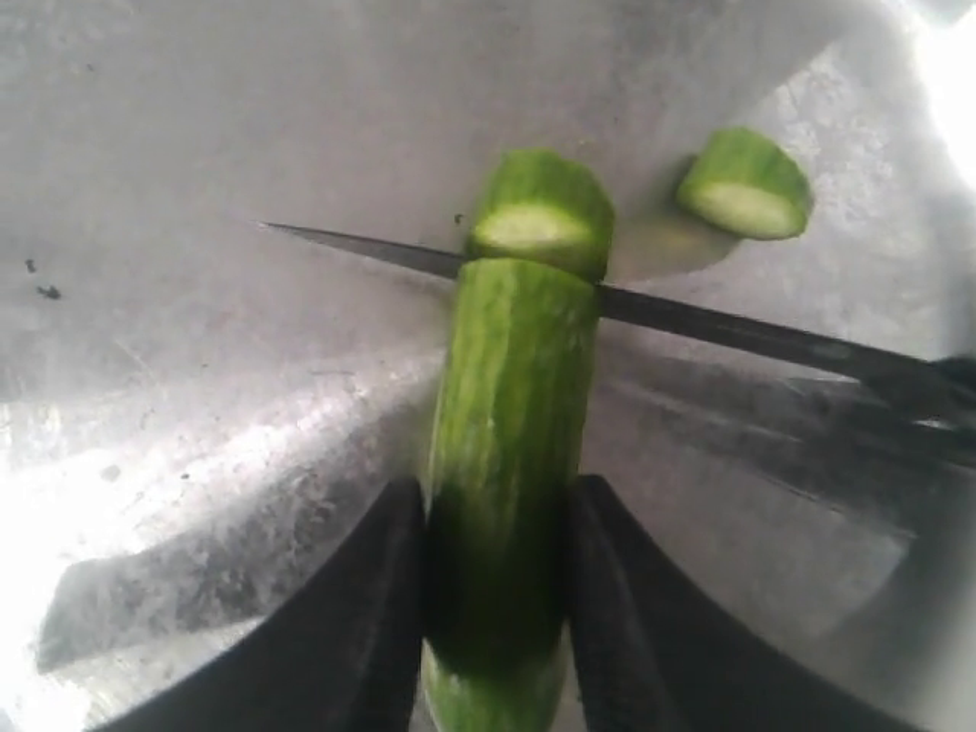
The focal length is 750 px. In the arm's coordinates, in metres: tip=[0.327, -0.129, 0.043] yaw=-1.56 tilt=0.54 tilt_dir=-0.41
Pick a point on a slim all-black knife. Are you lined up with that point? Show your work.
Slim all-black knife: pixel (702, 324)
Going straight down, the gripper lands at: (495, 532)
Error right in the picture ≈ 0.046 m
Error up in the picture ≈ 0.038 m
Picture right, in the arm's axes = (cos(yaw), sin(yaw)) = (cos(-1.56), sin(-1.56)) = (0.011, -1.000)
Picture up, in the arm's axes = (-sin(yaw), cos(yaw)) = (1.000, 0.011)
Move = error right × picture right + error up × picture up = 0.046 × (0.011, -1.000) + 0.038 × (1.000, 0.011) = (0.039, -0.046) m
Goal = tip + move = (0.327, -0.129) + (0.039, -0.046) = (0.366, -0.175) m
Length of the move = √(0.039² + (-0.046)²) = 0.060 m
Lined up (within 0.02 m)? 0.060 ≥ 0.02, so no
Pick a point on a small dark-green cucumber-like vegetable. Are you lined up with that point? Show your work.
Small dark-green cucumber-like vegetable: pixel (511, 459)
Going straight down, the gripper lands at: (495, 532)
Error right in the picture ≈ -0.002 m
Error up in the picture ≈ 0.012 m
Picture right, in the arm's axes = (cos(yaw), sin(yaw)) = (cos(-1.56), sin(-1.56)) = (0.011, -1.000)
Picture up, in the arm's axes = (-sin(yaw), cos(yaw)) = (1.000, 0.011)
Move = error right × picture right + error up × picture up = -0.002 × (0.011, -1.000) + 0.012 × (1.000, 0.011) = (0.012, 0.002) m
Goal = tip + move = (0.327, -0.129) + (0.012, 0.002) = (0.339, -0.127) m
Length of the move = √(0.012² + 0.002²) = 0.012 m
Lined up (within 0.02 m)? 0.012 < 0.02, so yes
